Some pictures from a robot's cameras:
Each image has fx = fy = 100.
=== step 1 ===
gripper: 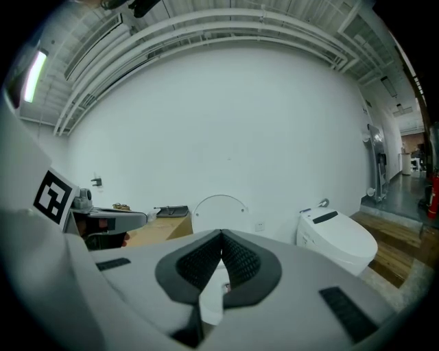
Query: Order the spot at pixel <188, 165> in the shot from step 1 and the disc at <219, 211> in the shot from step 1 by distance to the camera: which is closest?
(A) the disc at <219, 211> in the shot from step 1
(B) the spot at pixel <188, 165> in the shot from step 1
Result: A
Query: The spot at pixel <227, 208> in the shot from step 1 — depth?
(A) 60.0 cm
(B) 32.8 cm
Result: A
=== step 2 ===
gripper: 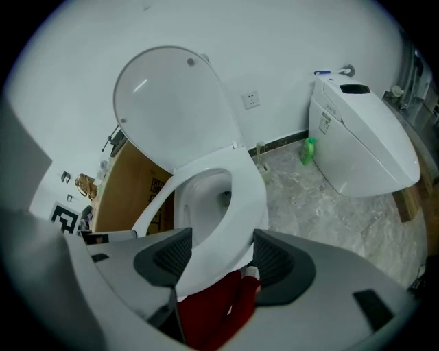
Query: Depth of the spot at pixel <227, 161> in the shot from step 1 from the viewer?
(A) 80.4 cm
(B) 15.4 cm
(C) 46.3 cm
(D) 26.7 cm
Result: A
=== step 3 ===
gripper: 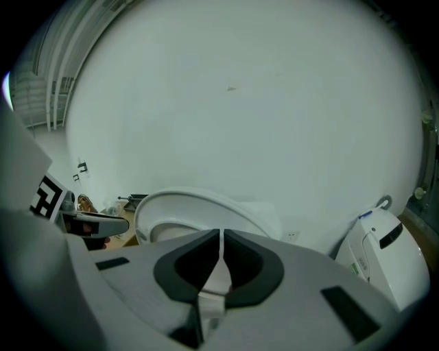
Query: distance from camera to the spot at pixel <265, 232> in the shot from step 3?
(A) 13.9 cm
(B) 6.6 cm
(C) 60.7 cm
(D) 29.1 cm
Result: A
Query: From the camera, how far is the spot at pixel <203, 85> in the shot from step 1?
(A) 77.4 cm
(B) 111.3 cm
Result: A
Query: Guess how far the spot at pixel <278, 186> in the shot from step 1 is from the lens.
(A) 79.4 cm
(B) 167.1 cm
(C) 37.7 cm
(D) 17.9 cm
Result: A
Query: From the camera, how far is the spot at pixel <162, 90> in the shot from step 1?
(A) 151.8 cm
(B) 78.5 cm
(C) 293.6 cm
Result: B
